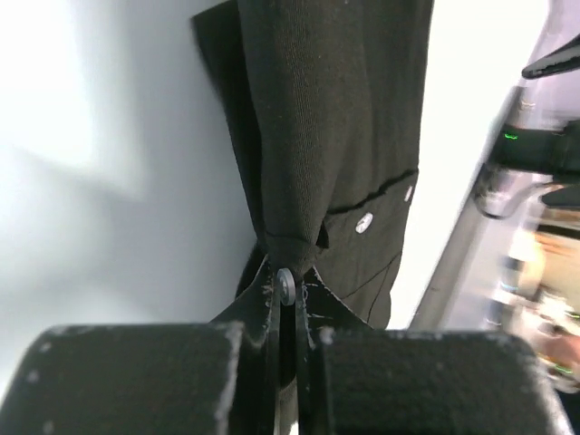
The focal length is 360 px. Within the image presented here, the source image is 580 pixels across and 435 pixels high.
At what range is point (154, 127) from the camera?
0.14 metres

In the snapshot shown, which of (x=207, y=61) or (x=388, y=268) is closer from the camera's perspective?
(x=207, y=61)

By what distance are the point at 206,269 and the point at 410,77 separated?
192 millimetres

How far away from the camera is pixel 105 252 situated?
0.468ft

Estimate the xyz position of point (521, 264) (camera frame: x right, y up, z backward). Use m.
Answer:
(0.580, -0.121, -0.880)

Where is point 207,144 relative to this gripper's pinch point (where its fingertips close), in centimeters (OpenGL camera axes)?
(-3.7, 5.1, -1.6)

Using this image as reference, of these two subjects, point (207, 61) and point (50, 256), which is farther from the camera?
point (207, 61)

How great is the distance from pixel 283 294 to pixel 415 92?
21.9 centimetres

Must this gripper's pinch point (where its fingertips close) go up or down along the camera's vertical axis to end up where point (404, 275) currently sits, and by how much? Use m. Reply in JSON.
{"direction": "down", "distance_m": 0.044}

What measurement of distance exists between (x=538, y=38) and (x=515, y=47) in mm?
128

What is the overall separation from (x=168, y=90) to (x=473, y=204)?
465 mm

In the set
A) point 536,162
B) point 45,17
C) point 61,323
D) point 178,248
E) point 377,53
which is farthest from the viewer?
point 536,162

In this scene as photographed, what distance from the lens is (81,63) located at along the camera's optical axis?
12.2 cm

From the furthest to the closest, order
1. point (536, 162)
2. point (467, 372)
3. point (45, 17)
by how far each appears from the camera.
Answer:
point (536, 162), point (45, 17), point (467, 372)

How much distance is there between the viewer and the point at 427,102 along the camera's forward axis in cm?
31.6

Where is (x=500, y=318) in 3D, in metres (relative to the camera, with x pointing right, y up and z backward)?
(0.494, -0.241, -0.823)

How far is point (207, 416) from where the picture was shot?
0.03 m

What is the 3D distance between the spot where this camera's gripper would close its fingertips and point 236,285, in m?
0.06

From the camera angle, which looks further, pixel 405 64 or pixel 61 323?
pixel 405 64

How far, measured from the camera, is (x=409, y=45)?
0.23 metres

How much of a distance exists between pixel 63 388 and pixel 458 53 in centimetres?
40.2

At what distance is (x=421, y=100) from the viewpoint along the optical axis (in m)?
0.27

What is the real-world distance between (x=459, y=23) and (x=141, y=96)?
318mm

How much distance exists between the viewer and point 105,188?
0.14m

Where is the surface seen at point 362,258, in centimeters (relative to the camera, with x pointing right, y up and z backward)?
(5.2, -3.1, -25.8)

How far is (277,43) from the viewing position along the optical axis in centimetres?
11.7

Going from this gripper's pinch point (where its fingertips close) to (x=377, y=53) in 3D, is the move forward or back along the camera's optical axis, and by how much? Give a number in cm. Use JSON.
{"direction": "forward", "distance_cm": 6.0}
